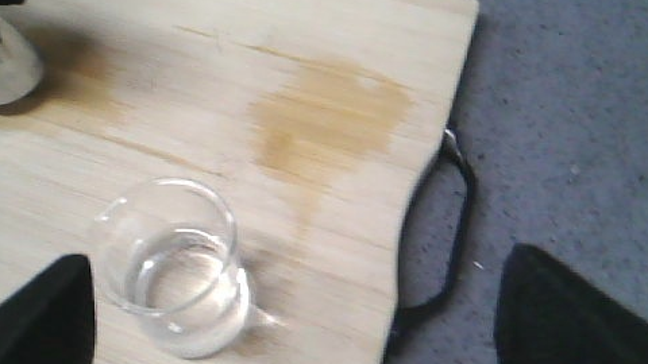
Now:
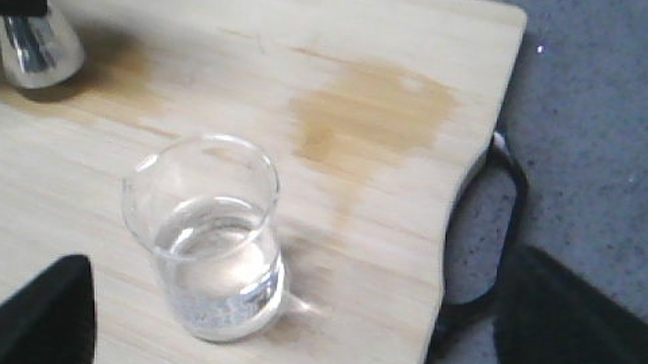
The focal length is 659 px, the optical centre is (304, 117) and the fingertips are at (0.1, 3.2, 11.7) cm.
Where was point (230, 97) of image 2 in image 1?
[190, 103]
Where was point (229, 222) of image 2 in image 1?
[195, 242]
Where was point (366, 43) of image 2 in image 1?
[322, 39]
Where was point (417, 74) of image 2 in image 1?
[373, 72]
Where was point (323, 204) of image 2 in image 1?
[284, 214]
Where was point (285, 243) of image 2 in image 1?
[250, 256]
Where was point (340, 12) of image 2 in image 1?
[296, 4]
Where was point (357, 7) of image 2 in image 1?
out of view
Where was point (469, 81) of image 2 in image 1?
[422, 78]
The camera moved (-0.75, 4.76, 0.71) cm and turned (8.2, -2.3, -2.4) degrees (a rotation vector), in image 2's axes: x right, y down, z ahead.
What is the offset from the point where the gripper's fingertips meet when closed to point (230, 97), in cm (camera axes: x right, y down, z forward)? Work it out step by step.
Same point in image 1: (190, 103)
Lens distortion: small
Corrected for the turn = (190, 103) rotated by (-8.2, 2.3, 2.4) degrees = (215, 193)
Disparity in y = 193 − 97 = 96 px
Pixels from centre = 193 − 117 = 76 px
Depth = (focal length × move down − pixels from centre × move ahead) / disparity = (659 × 4.76 − 76 × 0.71) / 96 = (3136.84 − 53.96) / 96 = 3082.88 / 96 = 32.1 cm
Right of the camera = (x − centre x) × depth / focal length = (230 − 304) × 32.1 / 659 = -3.6 cm
Down from the camera = (y − centre y) × depth / focal length = (97 − 117) × 32.1 / 659 = -1.0 cm
Offset = (right, down, depth) − fingertips = (-3.6, -1.0, 32.1) − (0.1, 3.2, 11.7) = (-3.7, -4.2, 20.4) cm
Is that point where the fingertips would close? no
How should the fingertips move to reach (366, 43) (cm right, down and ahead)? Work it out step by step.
Same point in image 1: (322, 39)
Lens distortion: small
Corrected for the turn = (322, 39) rotated by (-8.2, 2.3, 2.4) degrees = (350, 135)
Disparity in y = 135 − 43 = 92 px
Pixels from centre = 135 − 117 = 18 px
Depth = (focal length × move down − pixels from centre × move ahead) / disparity = (659 × 4.76 − 18 × 0.71) / 92 = (3136.84 − 12.78) / 92 = 3124.06 / 92 = 34.0 cm
Right of the camera = (x − centre x) × depth / focal length = (366 − 304) × 34.0 / 659 = 3.2 cm
Down from the camera = (y − centre y) × depth / focal length = (43 − 117) × 34.0 / 659 = -3.8 cm
Offset = (right, down, depth) − fingertips = (3.2, -3.8, 34.0) − (0.1, 3.2, 11.7) = (3.1, -7.0, 22.3) cm
Is that point where the fingertips would close? no
